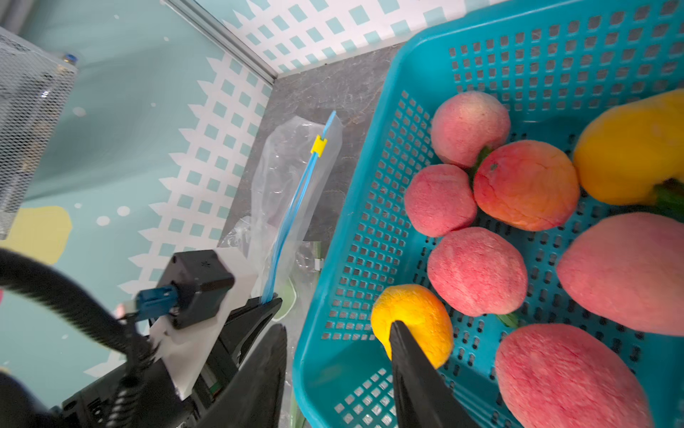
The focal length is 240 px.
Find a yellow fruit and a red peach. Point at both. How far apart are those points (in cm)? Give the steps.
Yellow fruit: pixel (407, 304), depth ≈ 21.8 cm
Red peach: pixel (438, 198), depth ≈ 22.3 cm
Offset across the image ≈ 9.5 cm
Depth offset = 22.3 − 21.8 = 0.5 cm
Straight-line distance = √(offset across the image² + depth offset²) = √(9.5² + 0.5²) = 9.5 cm
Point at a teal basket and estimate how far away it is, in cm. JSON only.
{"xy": [571, 58], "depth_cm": 19.0}
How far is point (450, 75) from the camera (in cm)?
25.1
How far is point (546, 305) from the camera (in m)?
0.206
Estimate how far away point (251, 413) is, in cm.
6.7
